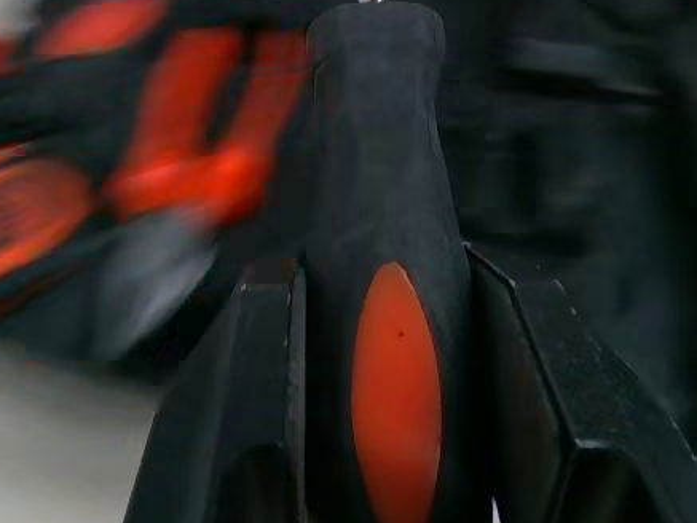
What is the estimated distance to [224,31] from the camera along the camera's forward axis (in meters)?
0.239

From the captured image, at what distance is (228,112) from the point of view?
218 millimetres

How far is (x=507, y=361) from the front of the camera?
0.069 meters

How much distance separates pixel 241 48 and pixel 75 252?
0.326 feet

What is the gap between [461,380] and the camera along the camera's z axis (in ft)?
0.239

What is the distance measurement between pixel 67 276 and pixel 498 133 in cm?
14.6

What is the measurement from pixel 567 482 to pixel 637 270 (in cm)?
16.0

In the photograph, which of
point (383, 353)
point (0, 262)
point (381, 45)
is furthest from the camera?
point (0, 262)

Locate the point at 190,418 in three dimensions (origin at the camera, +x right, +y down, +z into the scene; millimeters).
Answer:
(-15, 15, 60)

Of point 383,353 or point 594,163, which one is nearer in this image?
point 383,353

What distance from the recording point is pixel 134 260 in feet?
0.626

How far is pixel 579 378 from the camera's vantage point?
62mm

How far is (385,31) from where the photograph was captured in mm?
97

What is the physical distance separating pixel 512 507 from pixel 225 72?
7.77 inches

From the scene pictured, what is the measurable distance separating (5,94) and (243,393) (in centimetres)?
20.8

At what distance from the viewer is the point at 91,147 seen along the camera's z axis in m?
0.211

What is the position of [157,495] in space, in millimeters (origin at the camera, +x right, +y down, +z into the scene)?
(-17, 21, 56)

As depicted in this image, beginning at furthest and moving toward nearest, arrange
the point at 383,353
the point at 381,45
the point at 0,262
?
the point at 0,262 → the point at 381,45 → the point at 383,353

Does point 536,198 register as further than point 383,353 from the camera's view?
Yes

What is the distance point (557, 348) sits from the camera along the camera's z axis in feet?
0.212

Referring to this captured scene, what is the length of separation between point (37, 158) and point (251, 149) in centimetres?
7.3

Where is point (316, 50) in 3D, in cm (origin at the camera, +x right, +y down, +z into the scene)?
(-0.5, -3.5, 10.2)

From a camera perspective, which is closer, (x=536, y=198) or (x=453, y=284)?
(x=453, y=284)
